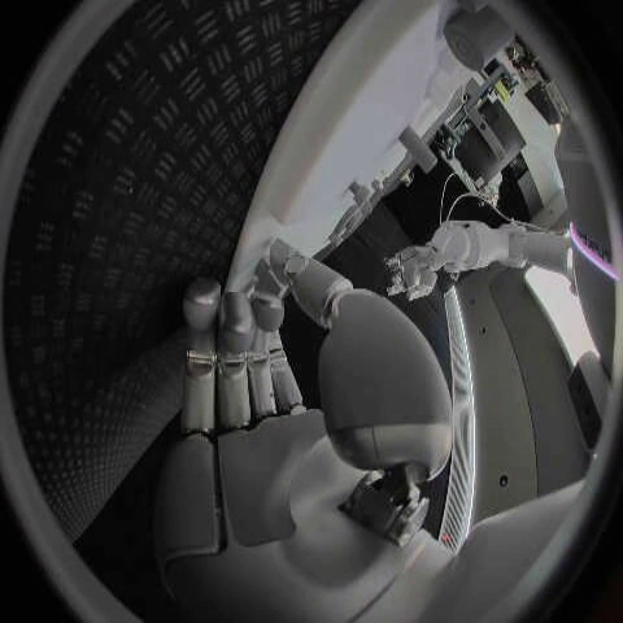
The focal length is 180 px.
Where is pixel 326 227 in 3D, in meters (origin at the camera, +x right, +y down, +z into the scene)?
(0.026, -0.086, 0.215)

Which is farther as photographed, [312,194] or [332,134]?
[312,194]

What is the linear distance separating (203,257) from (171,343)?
0.187 ft

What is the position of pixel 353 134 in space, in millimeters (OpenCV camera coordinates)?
(19, -58, 57)

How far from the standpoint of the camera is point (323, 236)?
0.809 feet

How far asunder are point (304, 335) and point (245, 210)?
2.393ft

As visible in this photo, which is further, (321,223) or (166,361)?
(321,223)

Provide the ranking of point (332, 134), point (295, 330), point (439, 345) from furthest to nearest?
point (439, 345), point (295, 330), point (332, 134)

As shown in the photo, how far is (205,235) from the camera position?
65mm

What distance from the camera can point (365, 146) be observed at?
0.250 feet

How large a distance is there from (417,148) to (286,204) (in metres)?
0.128

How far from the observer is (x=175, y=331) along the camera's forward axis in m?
0.090

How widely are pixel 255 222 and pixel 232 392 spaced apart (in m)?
0.070

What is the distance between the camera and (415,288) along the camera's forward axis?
345 mm

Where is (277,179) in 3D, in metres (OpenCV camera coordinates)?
(-0.012, -0.044, 0.064)

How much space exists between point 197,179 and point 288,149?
0.112 feet

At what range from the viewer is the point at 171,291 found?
6.7 cm

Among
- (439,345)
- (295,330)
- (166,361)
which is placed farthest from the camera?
(439,345)

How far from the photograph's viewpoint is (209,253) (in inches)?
2.98

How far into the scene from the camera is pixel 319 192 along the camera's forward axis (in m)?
0.080

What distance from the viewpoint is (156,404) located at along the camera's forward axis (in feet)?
0.403

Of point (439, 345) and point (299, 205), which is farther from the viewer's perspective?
point (439, 345)

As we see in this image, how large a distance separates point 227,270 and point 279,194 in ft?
0.176
